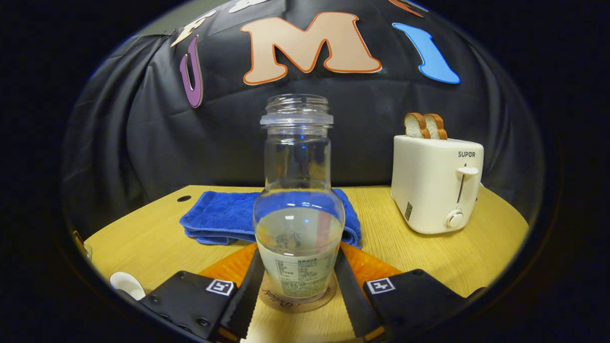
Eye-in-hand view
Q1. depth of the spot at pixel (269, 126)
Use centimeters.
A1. 8.0 cm

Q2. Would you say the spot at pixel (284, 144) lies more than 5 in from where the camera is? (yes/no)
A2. no

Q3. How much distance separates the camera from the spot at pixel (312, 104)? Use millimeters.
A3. 75 mm

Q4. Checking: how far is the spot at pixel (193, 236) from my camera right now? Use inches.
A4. 8.6 in

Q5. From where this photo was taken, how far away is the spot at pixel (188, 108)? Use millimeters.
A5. 429 mm

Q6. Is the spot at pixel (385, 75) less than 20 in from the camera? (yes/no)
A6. yes

